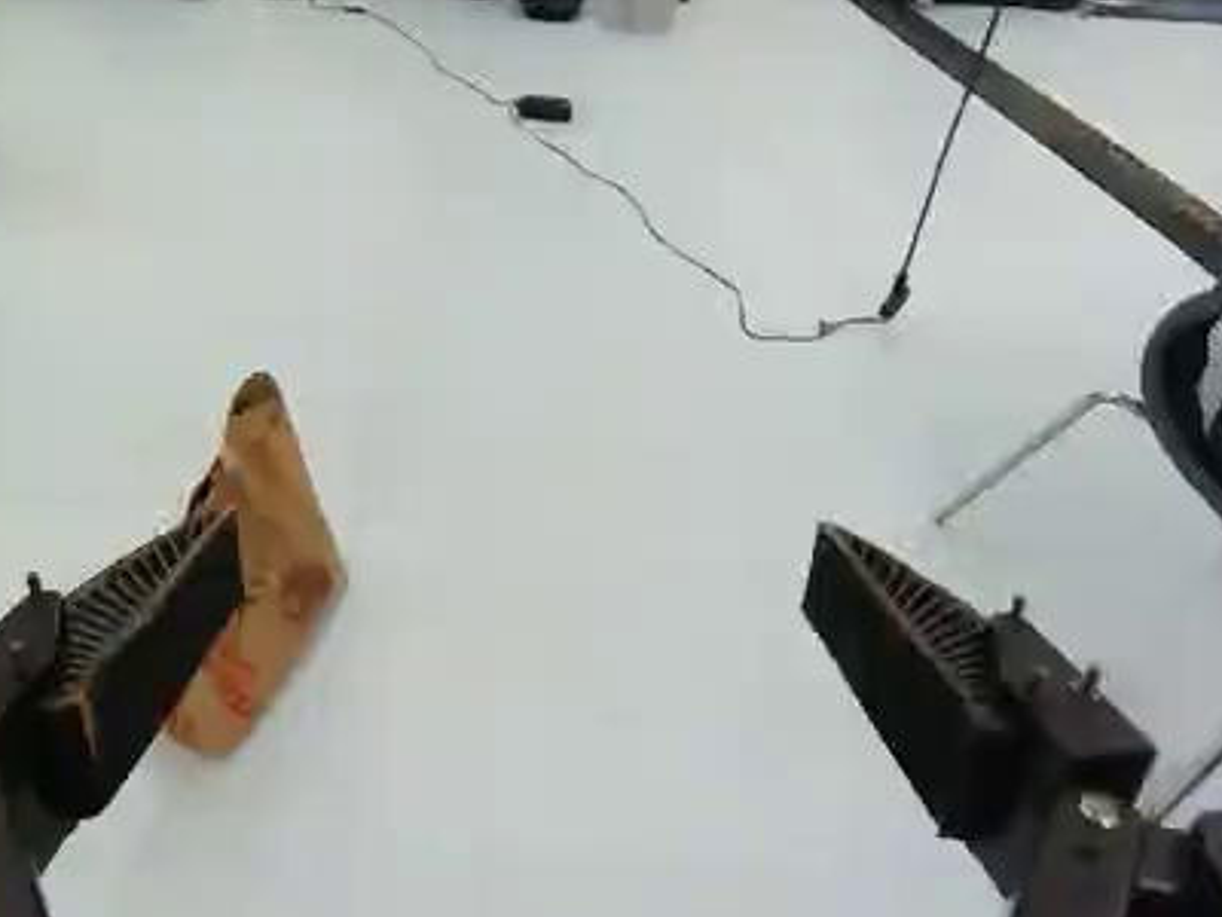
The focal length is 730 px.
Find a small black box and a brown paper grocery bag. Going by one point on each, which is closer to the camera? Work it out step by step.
Small black box: pixel (539, 108), depth: about 252.1 cm
Brown paper grocery bag: pixel (279, 557), depth: about 100.4 cm
Comparison: 100.4 < 252.1
Closer: brown paper grocery bag
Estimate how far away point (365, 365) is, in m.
1.557
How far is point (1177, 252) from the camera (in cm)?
196.9
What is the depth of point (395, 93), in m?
2.715
